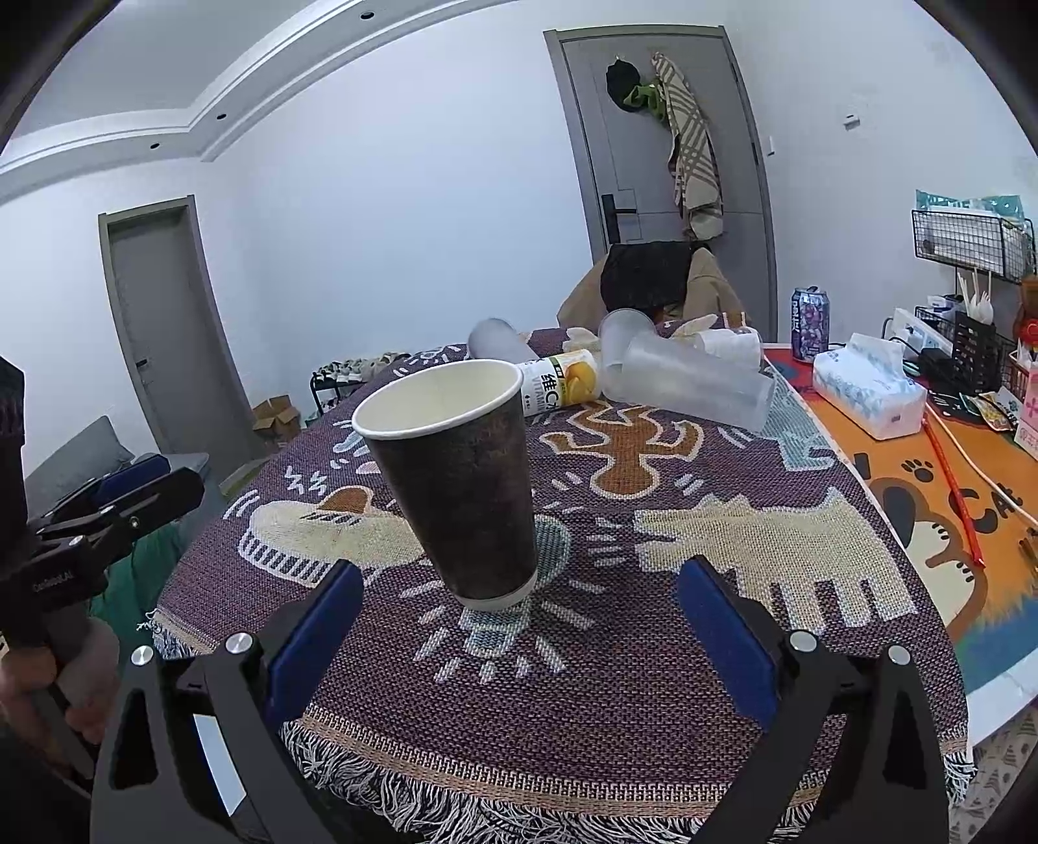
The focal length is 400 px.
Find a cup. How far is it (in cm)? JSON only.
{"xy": [445, 432], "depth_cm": 16.1}
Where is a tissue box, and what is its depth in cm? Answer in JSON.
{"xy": [859, 379], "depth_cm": 31.0}
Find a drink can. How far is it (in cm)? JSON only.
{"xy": [809, 338], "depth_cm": 46.3}
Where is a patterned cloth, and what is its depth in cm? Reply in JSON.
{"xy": [567, 716], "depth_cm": 16.1}
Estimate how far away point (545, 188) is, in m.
1.561
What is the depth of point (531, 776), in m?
0.135
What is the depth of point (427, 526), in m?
0.193
